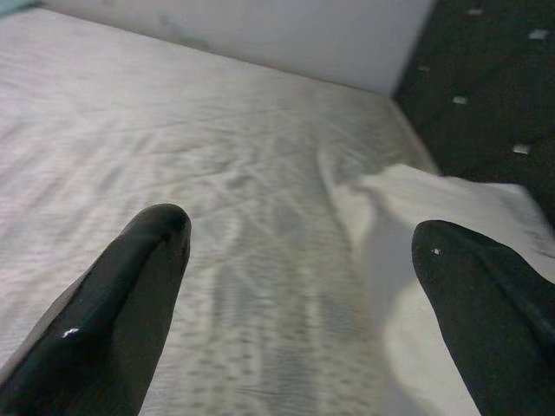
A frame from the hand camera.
the point at <336, 394> depth from viewpoint: 41.0 cm
measured depth of the point at <68, 197>: 53.5 cm
the point at <249, 194> camera depth: 65.3 cm
the point at <65, 105> camera depth: 73.2 cm
camera depth of the point at <406, 312>: 37.9 cm
lens-to-point at <180, 385> distance: 37.1 cm
camera range to the point at <150, 379>: 7.8 cm
